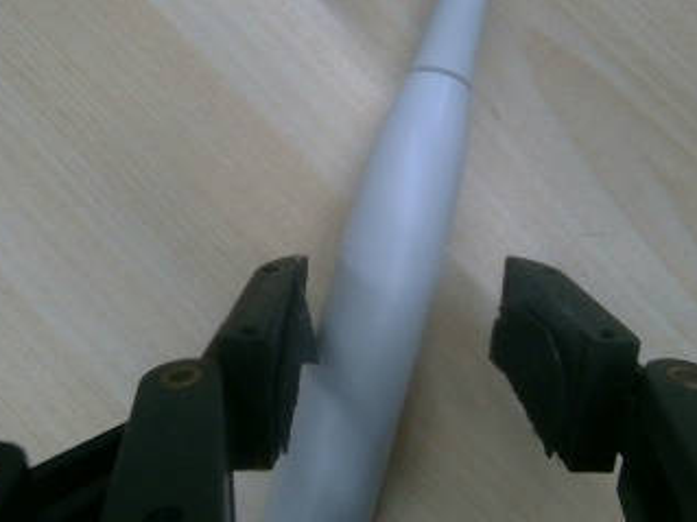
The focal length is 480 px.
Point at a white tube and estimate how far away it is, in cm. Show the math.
Pixel: (379, 304)
Edge pixels: (341, 250), (438, 276)
Span in the image = √((438 − 341)² + (276 − 250)²) = 100 px
True span ≈ 2.5 cm
Distance from the camera = focal length × true span / span in the image = 480 × 2.5 / 100 = 12.0 cm
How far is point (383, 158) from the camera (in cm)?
11.9
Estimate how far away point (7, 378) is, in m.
0.13
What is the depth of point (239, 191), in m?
0.13
